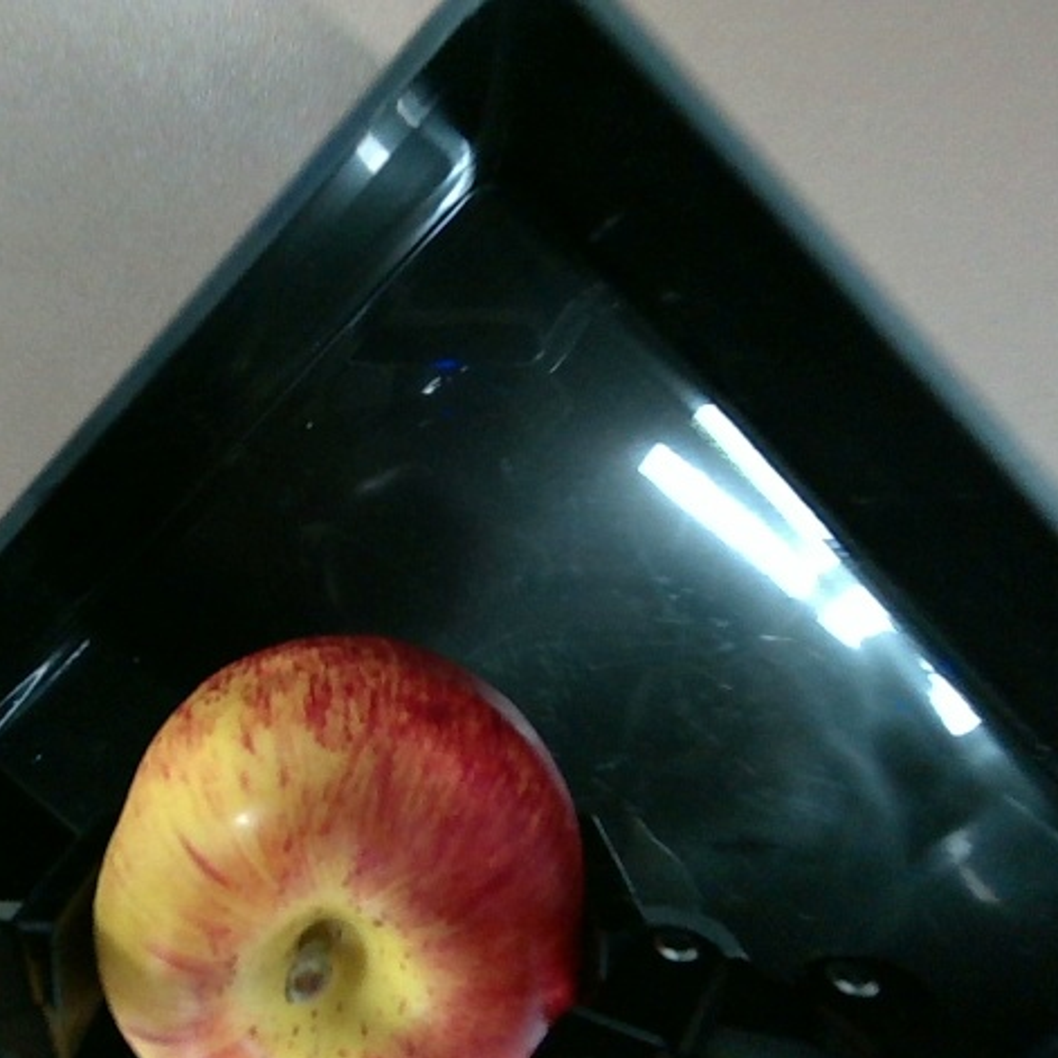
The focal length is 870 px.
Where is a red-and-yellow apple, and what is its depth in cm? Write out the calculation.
Pixel: (335, 888)
Endpoints: (106, 856), (580, 856)
Span in the image = 580 − 106 = 474 px
Real span ≈ 6.6 cm
Distance = focal length × real span / span in the image = 870 × 6.6 / 474 = 12.1 cm
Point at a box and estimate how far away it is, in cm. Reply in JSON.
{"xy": [686, 562], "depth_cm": 23.2}
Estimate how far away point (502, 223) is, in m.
0.215
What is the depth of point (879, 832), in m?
0.246
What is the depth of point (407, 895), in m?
0.111
